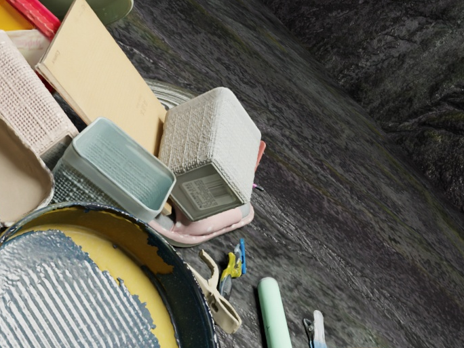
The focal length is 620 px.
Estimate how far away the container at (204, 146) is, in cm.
68.9
